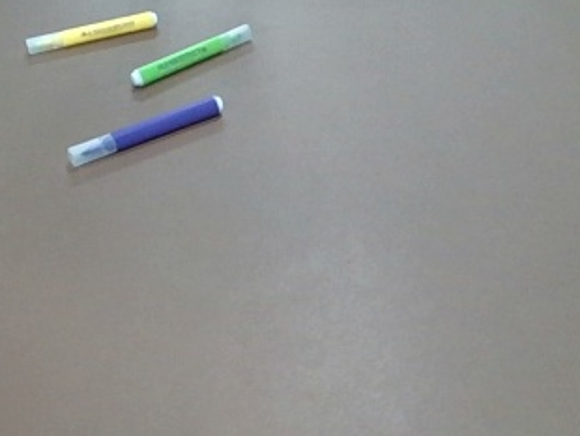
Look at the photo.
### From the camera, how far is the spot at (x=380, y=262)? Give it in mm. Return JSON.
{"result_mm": 455}

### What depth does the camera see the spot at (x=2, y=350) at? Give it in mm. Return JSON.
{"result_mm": 397}

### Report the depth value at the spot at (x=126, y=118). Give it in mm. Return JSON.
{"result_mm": 590}

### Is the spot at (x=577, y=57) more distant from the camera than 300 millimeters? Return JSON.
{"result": true}

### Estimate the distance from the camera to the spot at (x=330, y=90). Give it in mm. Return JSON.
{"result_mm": 620}

